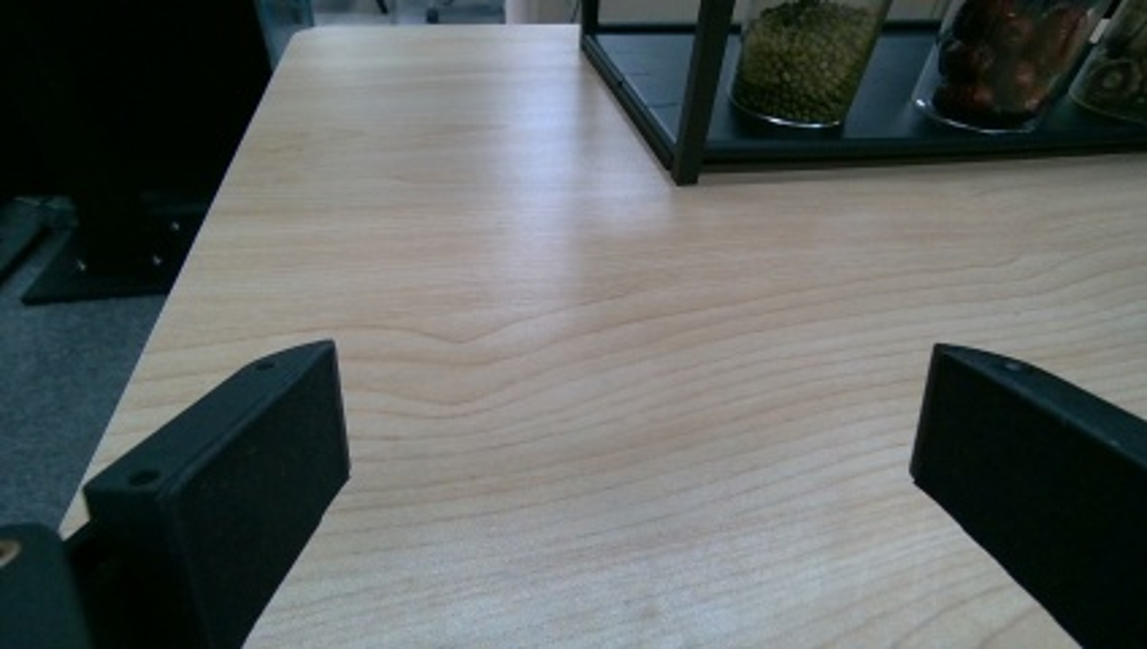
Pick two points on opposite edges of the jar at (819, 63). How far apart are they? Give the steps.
Actual size ≈ 6.0 cm
Endpoints: (739, 63), (867, 63)
Size in pixels = 867 - 739 = 128 px
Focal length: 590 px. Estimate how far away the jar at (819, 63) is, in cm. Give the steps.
Depth = focal length * actual size / size in pixels = 590 * 6.0 / 128 = 27.7 cm
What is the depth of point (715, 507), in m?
0.142
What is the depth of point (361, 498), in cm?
14.0
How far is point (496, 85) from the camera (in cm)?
34.6
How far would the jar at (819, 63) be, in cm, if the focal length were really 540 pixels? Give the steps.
Depth = focal length * actual size / size in pixels = 540 * 6.0 / 128 = 25.3 cm
